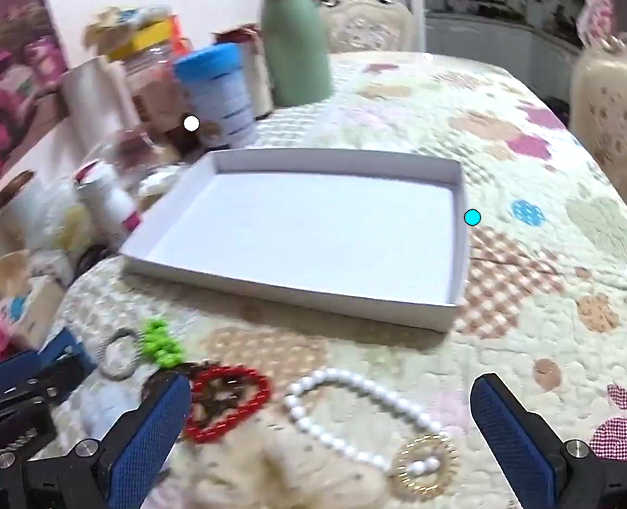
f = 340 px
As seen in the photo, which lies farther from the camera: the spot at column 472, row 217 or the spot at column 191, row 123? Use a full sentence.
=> When the spot at column 472, row 217 and the spot at column 191, row 123 are compared by camera distance, the farther is the spot at column 191, row 123.
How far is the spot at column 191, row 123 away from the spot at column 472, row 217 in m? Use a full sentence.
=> The distance of the spot at column 191, row 123 from the spot at column 472, row 217 is about 0.485 meters.
